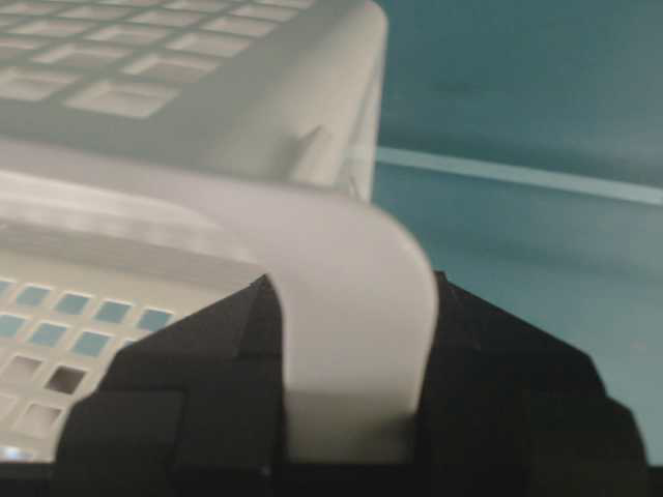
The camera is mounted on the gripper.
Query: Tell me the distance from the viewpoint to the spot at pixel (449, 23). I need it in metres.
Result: Somewhere near 0.495 metres.
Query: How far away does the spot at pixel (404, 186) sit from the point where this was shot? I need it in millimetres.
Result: 558 millimetres, roughly.
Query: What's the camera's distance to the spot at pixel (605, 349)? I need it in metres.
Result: It's about 0.572 metres away.
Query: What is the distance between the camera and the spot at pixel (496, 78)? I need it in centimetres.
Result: About 50.1 centimetres.
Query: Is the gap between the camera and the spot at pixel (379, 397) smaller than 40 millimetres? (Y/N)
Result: N
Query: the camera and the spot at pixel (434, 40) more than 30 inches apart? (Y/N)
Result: N
